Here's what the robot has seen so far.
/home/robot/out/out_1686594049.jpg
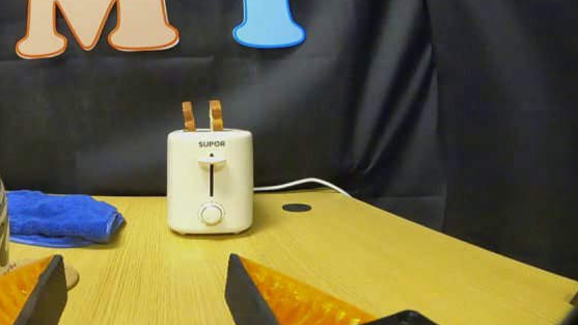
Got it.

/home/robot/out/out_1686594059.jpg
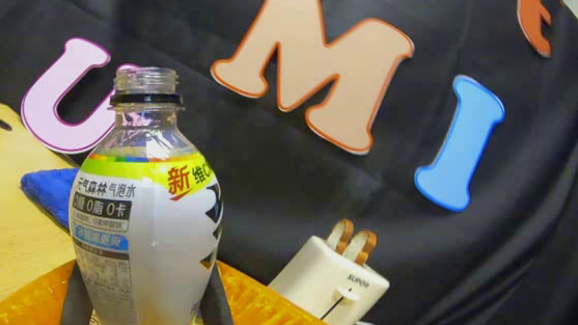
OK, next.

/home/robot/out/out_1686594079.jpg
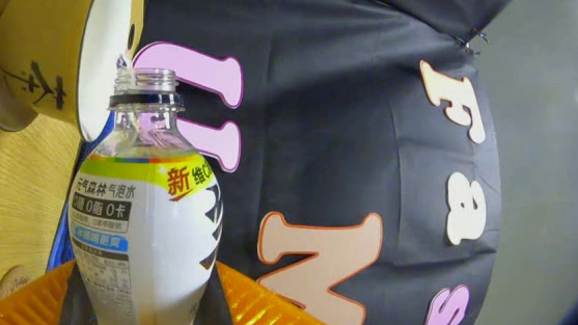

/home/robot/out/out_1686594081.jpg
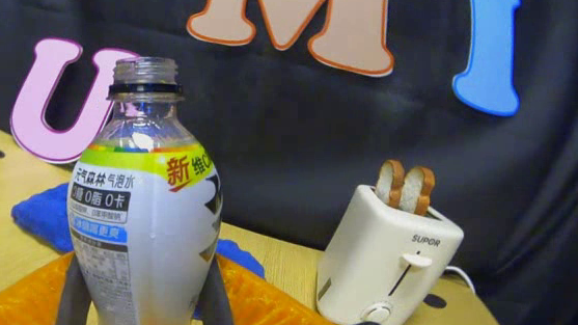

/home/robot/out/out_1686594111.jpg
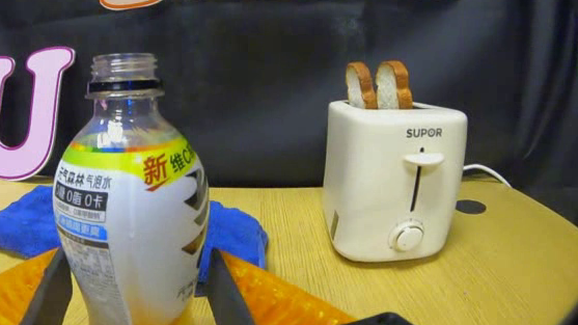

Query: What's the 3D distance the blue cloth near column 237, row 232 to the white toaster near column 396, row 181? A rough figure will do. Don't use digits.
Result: One hundred sixty-seven millimetres
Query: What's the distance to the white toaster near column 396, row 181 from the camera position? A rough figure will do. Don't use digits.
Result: Three hundred eleven millimetres
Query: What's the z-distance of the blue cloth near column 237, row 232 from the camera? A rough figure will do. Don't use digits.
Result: Three hundred thirty-two millimetres
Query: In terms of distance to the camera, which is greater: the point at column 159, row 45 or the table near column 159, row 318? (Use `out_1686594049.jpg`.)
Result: The point at column 159, row 45
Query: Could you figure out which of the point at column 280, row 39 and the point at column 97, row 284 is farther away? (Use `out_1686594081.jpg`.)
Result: The point at column 280, row 39
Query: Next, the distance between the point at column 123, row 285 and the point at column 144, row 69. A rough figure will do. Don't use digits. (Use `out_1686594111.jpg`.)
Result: Ninety millimetres
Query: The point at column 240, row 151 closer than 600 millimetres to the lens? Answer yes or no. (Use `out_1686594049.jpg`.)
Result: Yes
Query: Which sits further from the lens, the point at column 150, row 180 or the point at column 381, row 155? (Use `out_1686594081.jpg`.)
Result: The point at column 381, row 155
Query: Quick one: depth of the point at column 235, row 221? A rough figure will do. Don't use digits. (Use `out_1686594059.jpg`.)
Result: Six hundred ninety-nine millimetres
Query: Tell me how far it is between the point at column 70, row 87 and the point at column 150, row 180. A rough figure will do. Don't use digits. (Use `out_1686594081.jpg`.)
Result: Six hundred ninety-four millimetres
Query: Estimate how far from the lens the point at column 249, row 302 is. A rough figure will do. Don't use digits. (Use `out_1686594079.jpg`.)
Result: One hundred fifteen millimetres
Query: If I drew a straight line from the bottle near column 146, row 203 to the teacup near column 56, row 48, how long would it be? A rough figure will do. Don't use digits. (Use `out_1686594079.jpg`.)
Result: Sixty-eight millimetres
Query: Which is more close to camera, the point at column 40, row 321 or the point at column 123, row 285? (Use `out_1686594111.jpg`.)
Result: The point at column 40, row 321
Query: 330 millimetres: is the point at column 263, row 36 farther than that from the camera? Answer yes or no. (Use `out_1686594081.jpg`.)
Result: Yes
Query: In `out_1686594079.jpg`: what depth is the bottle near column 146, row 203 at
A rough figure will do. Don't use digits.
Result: Ninety-eight millimetres
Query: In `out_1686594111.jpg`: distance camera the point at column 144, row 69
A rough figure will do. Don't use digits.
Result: One hundred millimetres
